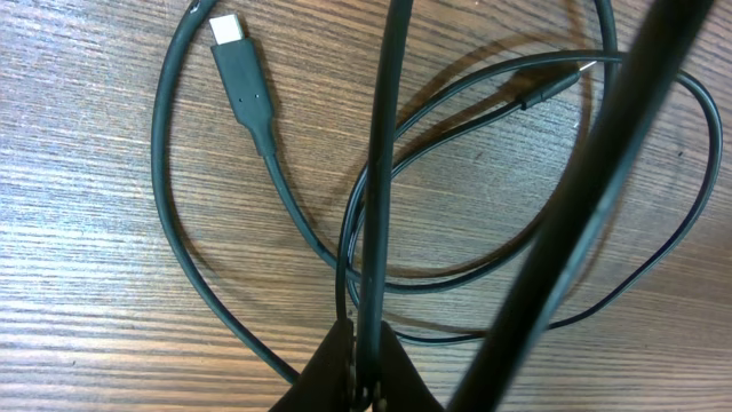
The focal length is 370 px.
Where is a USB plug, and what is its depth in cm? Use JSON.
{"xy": [235, 52], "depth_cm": 10.6}
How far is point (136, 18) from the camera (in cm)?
10.0
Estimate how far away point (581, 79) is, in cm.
13.8
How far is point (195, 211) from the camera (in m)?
0.129
